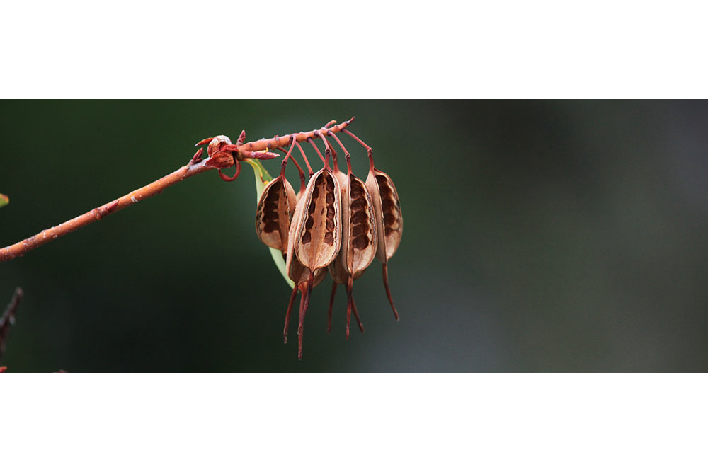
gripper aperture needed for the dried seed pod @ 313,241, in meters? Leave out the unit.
0.004

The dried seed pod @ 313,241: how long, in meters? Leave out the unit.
0.015

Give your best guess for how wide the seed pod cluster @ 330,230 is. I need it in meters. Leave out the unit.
0.011

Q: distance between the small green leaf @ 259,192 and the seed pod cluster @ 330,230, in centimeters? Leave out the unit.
0.8

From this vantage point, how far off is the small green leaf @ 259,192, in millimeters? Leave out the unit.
59

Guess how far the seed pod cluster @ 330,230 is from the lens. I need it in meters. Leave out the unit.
0.054

